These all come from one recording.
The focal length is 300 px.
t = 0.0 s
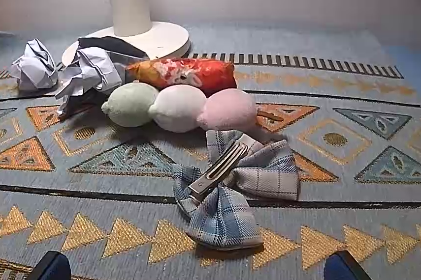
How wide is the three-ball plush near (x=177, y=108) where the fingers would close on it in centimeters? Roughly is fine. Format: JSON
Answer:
{"result_cm": 3}
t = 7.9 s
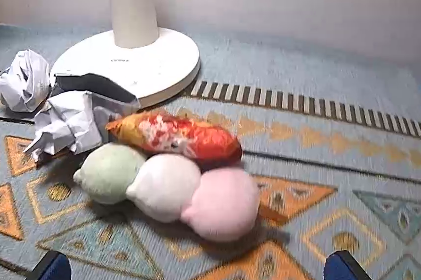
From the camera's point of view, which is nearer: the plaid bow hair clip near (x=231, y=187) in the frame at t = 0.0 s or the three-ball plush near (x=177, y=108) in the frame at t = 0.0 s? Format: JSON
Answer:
{"result": "plaid bow hair clip"}
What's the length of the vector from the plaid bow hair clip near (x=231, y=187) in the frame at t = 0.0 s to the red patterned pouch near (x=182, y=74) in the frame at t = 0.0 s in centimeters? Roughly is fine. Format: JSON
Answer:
{"result_cm": 10}
